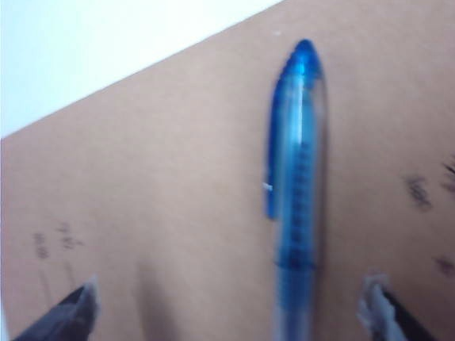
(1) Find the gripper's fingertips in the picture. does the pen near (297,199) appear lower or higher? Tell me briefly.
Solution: In the picture, the pen near (297,199) appears higher than the gripper's fingertips.
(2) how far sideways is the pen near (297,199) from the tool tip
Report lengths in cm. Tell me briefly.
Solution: Best guess: 2.1 cm right.
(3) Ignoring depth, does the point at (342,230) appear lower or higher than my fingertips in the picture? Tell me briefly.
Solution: The point at (342,230) is higher in the picture.
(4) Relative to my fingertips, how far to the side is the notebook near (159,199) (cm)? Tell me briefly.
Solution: About 2.9 cm left.
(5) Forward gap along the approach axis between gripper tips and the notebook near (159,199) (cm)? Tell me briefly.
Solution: 4.3 cm or so.
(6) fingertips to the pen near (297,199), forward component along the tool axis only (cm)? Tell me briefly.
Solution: 2.7 cm.
